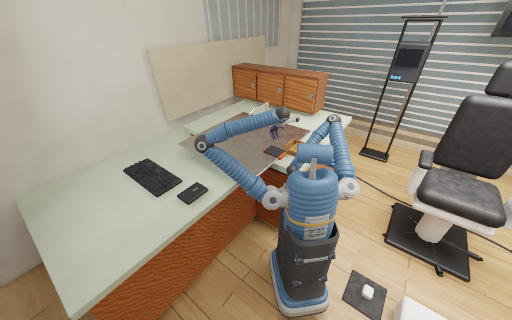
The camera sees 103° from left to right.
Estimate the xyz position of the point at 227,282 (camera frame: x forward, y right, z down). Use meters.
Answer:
(1.902, -0.264, 1.133)

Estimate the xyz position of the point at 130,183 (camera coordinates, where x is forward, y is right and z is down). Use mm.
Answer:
(1853, -1131, 212)

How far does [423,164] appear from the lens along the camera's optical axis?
1759mm

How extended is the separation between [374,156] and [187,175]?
3.04m

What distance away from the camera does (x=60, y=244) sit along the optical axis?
1.36 m

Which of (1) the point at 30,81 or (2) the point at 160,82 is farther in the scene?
(2) the point at 160,82

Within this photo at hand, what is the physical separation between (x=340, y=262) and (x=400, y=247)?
0.65 m

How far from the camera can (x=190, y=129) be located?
8.063 ft

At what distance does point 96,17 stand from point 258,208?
2383mm

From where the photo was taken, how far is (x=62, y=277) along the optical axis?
3.883 ft

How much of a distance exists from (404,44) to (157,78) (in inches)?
118.83

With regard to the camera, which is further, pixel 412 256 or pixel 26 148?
pixel 412 256

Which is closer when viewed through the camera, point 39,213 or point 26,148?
point 39,213

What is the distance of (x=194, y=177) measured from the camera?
6.255 feet

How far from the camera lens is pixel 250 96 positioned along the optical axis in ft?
10.22

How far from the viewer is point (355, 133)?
416.3 centimetres

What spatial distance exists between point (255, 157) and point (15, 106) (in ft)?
6.35

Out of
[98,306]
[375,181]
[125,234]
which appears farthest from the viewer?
[375,181]

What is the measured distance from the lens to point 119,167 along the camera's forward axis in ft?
6.75

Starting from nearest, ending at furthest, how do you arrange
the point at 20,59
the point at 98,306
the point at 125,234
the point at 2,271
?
1. the point at 98,306
2. the point at 125,234
3. the point at 20,59
4. the point at 2,271

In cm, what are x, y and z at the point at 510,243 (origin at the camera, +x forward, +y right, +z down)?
(217.0, 268.5, 88.1)

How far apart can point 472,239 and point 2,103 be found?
4481 millimetres

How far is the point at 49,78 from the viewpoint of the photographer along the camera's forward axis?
1.70 metres
